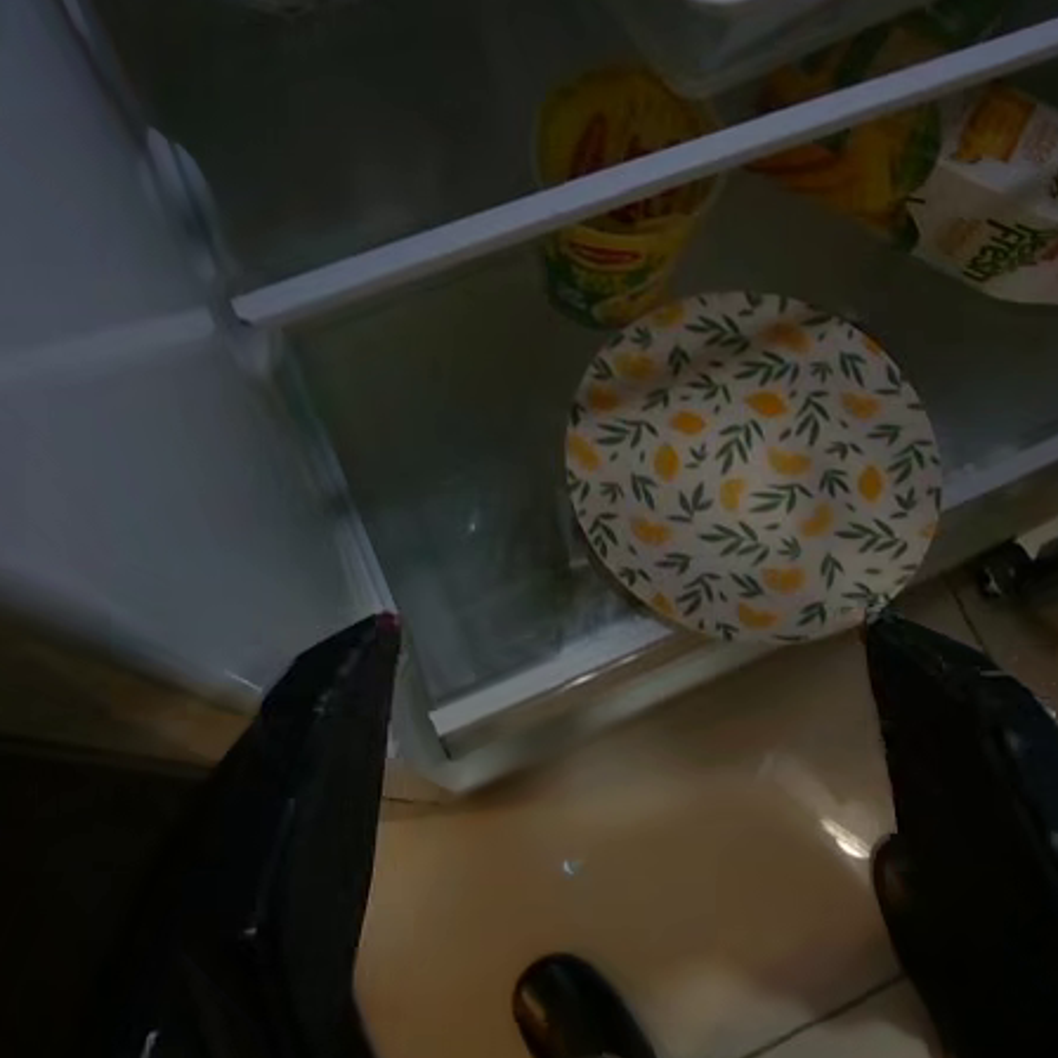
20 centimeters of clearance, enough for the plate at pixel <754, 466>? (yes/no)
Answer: yes
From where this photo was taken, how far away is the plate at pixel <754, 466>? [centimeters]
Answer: 33.4
